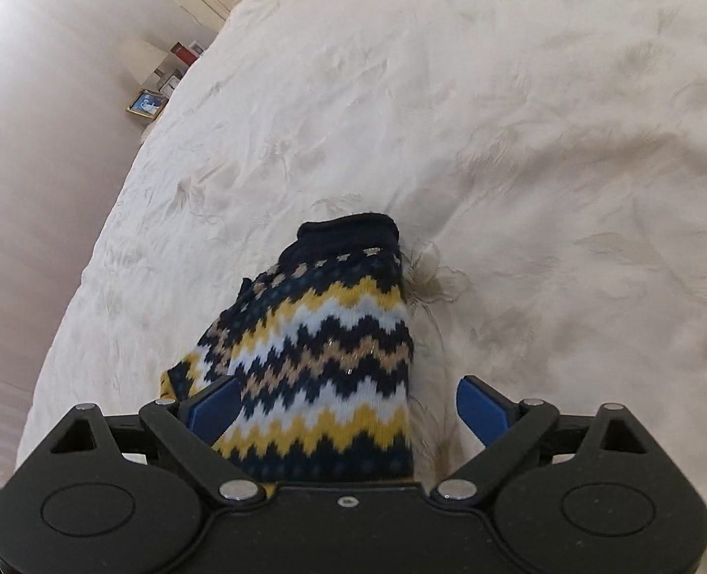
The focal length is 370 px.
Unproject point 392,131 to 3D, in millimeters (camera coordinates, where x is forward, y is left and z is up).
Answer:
(268, -30, 120)

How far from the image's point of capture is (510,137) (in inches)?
7.79

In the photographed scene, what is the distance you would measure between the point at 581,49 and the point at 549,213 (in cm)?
15.9

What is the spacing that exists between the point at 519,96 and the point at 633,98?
0.264ft

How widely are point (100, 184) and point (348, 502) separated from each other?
1641 millimetres

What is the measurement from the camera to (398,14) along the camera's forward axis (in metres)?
0.374

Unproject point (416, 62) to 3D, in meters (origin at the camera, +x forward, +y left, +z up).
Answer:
(0.296, -0.059, 0.210)

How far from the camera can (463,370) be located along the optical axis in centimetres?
16.3

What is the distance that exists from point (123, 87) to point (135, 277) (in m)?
1.390

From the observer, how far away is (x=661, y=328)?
0.112 m

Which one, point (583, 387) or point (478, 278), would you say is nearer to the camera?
point (583, 387)

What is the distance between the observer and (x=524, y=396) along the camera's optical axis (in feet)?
0.459

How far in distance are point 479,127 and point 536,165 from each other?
56 millimetres

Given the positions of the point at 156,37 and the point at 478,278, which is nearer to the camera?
the point at 478,278

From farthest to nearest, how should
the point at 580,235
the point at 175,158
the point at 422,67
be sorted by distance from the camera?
1. the point at 175,158
2. the point at 422,67
3. the point at 580,235

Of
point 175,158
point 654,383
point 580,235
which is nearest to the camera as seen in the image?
point 654,383

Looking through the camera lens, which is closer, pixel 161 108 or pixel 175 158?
pixel 175 158

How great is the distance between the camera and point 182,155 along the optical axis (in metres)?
0.577

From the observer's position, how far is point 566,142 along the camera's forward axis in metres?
0.172

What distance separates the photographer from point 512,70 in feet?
0.730

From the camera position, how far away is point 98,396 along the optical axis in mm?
406

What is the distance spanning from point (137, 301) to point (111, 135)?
1.301 m

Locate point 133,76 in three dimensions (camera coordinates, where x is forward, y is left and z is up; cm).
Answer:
(124.8, 98.7, 96.1)
